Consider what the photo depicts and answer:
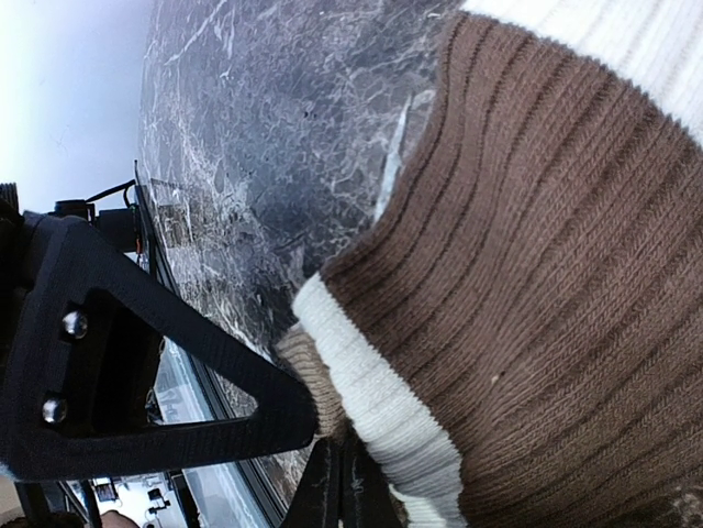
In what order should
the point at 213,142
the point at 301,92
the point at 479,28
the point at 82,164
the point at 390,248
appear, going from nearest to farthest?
the point at 479,28, the point at 390,248, the point at 301,92, the point at 213,142, the point at 82,164

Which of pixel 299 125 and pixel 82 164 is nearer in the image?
pixel 299 125

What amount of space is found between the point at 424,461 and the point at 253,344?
0.104 metres

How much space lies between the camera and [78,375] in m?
0.076

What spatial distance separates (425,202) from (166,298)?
66 millimetres

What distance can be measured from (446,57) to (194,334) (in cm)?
8.4

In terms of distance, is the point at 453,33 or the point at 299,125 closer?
the point at 453,33

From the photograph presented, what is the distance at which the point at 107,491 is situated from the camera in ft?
7.483

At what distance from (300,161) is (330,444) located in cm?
7.9

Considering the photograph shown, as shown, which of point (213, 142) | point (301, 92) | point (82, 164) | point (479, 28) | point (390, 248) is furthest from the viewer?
point (82, 164)

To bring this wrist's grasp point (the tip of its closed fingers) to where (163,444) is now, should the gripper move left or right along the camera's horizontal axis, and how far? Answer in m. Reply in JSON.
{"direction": "left", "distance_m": 0.044}

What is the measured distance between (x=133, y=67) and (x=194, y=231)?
20.28 inches

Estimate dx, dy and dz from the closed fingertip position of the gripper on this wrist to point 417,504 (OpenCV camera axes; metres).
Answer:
(0.018, 0.005, -0.017)

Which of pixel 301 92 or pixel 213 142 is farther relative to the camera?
pixel 213 142

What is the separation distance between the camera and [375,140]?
8.0cm

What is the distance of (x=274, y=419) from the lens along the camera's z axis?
92mm

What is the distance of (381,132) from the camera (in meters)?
0.078

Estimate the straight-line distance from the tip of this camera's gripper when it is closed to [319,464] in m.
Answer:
0.018

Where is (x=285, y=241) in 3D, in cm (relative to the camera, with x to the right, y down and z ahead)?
(-1.8, -0.8, 12.1)

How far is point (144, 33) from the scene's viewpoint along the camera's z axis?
503 millimetres

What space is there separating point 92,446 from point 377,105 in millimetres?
105

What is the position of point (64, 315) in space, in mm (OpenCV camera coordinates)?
(-67, 12, 73)

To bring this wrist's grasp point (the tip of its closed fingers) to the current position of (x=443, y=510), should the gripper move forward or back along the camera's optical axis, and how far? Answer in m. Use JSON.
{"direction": "back", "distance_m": 0.024}

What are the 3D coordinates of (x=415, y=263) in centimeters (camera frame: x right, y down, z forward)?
(1.4, 0.0, 7.0)

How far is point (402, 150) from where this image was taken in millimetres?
74

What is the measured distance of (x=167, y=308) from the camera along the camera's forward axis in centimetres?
8.8

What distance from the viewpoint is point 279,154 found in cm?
11.8
